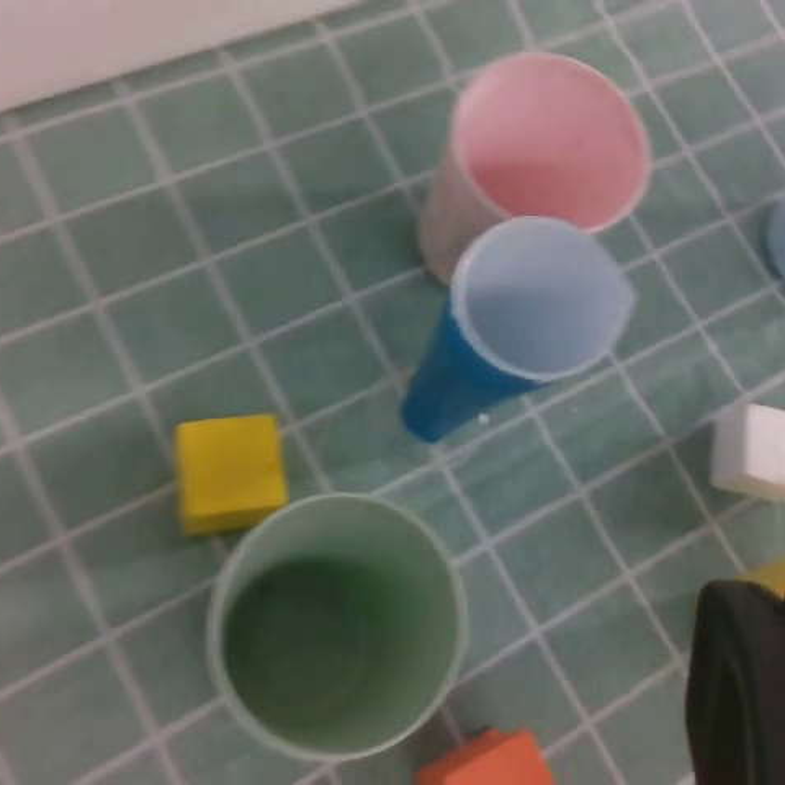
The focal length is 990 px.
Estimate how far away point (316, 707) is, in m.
0.375
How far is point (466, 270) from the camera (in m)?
0.314
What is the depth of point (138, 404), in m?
0.404
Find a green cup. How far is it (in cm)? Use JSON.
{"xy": [337, 630], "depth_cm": 38.8}
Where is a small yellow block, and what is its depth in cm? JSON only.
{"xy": [233, 478], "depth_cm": 36.4}
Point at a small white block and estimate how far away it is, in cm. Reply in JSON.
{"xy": [766, 448], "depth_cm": 43.2}
